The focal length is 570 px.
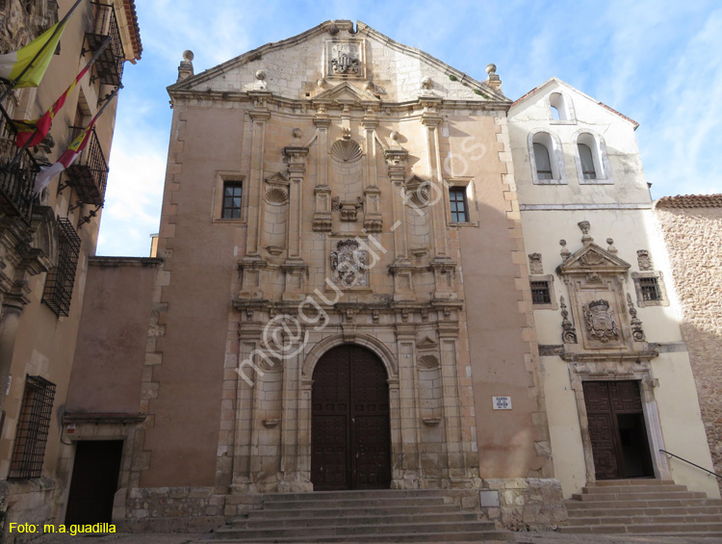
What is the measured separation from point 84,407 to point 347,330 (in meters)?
5.61

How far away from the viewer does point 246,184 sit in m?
13.8

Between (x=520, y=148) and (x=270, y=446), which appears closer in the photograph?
(x=270, y=446)

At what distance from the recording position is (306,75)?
15242 millimetres

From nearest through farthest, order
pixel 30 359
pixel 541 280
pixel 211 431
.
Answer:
pixel 30 359 → pixel 211 431 → pixel 541 280

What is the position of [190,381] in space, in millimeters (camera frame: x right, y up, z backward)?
(-3586, -2303, -12039)

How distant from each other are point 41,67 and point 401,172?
8.44 metres

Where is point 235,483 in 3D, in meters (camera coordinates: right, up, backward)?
(-2.50, -4.21, -11.41)

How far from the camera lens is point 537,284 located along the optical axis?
47.6 feet

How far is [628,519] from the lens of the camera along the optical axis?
37.8 ft

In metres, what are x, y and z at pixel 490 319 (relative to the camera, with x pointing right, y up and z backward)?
(2.94, -1.07, -13.03)

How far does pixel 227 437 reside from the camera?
11797mm

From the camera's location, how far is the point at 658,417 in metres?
13.4

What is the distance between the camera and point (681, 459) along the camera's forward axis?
13039mm

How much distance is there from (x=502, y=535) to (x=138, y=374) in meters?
7.82

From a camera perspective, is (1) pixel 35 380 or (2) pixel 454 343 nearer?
(1) pixel 35 380

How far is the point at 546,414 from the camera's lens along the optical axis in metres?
12.5

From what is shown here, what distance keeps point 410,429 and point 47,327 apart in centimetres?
735

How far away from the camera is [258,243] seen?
13.2m

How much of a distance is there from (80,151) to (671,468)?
45.7ft

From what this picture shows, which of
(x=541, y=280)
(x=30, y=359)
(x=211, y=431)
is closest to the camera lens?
(x=30, y=359)

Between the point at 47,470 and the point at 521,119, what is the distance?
1438 cm
